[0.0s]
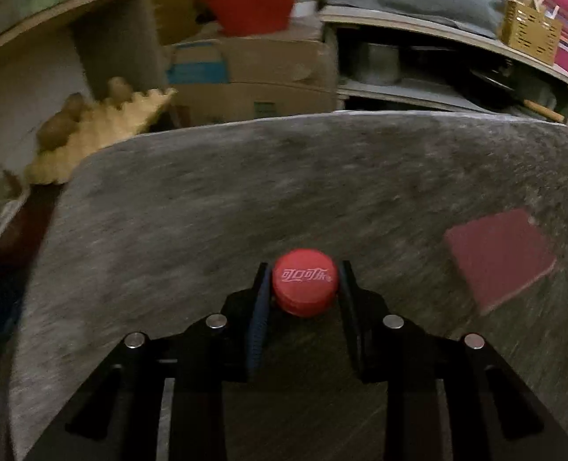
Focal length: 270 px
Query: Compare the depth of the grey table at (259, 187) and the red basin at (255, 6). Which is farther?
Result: red basin
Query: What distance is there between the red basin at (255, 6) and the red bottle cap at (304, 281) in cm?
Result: 55.7
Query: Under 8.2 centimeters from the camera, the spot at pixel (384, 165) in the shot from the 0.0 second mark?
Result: no
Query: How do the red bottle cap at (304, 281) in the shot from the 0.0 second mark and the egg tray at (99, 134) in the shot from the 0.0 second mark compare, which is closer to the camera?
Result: red bottle cap
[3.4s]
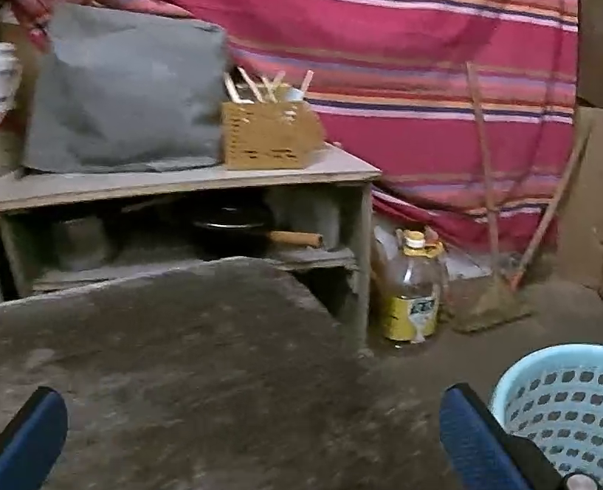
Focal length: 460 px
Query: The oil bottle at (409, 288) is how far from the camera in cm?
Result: 119.3
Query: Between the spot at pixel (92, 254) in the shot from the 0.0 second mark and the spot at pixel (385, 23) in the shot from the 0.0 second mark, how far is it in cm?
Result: 61.9
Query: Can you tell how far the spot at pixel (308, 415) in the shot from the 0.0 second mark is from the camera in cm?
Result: 10.6
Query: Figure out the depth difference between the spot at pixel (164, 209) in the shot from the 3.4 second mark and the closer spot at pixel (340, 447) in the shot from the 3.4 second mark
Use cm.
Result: 86.7
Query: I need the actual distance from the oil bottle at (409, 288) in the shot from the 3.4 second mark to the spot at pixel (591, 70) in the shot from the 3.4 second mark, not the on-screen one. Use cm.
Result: 112.1
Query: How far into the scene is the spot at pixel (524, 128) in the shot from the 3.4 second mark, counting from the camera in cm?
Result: 138.2
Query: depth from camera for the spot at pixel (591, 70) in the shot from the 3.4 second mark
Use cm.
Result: 135.5
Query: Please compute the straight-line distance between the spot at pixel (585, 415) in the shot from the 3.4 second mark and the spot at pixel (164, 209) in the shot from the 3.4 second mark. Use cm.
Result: 104.9
